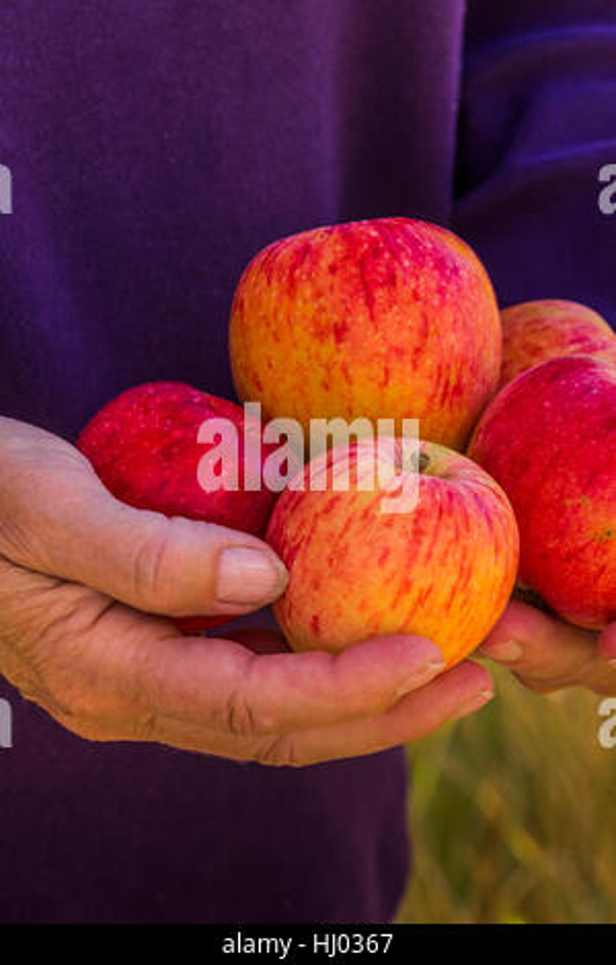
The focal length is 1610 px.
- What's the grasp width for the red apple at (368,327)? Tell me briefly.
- Approximately 2.8 inches.
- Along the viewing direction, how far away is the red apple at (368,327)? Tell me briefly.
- Roughly 16.8 inches.
